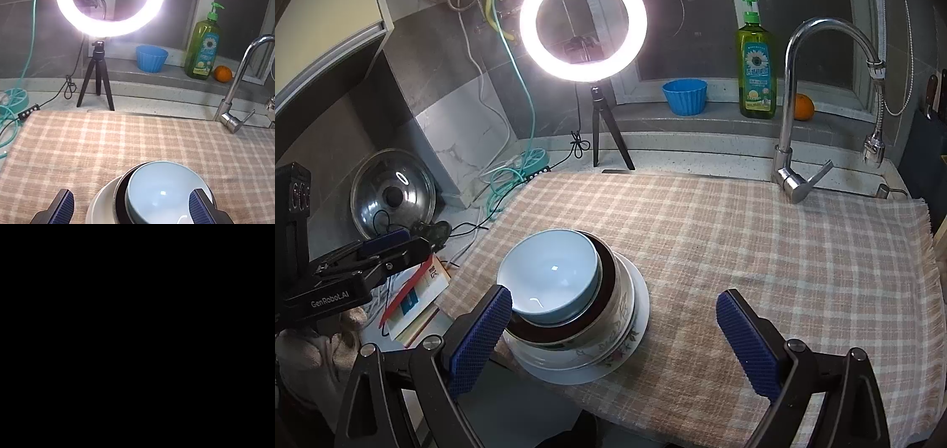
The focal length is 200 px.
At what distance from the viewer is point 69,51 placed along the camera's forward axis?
0.587m

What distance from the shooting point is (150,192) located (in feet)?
0.732

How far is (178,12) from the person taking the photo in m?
0.659

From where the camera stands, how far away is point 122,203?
0.737ft

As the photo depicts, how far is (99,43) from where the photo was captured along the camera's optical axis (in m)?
0.495

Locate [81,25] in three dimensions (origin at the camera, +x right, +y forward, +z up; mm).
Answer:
(-132, 441, 215)

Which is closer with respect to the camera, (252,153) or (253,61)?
(252,153)

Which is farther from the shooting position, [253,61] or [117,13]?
[253,61]

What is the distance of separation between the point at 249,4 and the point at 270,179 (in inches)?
26.22

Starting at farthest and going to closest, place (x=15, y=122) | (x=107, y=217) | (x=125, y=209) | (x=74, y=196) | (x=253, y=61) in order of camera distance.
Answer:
(x=253, y=61), (x=15, y=122), (x=74, y=196), (x=107, y=217), (x=125, y=209)

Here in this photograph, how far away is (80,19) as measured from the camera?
431mm

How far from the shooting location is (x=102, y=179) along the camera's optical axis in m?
0.360

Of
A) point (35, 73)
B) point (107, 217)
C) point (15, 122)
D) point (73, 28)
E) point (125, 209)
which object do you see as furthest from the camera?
point (35, 73)

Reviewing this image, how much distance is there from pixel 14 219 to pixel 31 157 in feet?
0.473

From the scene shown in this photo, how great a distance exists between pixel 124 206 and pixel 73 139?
0.257 meters

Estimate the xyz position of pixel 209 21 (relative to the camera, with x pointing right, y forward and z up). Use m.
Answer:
(0.238, 0.586, 0.307)

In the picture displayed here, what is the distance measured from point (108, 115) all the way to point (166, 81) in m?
0.250

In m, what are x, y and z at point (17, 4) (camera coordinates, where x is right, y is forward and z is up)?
(-0.358, 0.465, 0.347)

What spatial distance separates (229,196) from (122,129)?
0.298 meters

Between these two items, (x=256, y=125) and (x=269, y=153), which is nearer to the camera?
(x=269, y=153)

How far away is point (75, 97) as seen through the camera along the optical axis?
2.085 feet

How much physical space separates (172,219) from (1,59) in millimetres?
707

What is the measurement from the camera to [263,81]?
0.795m
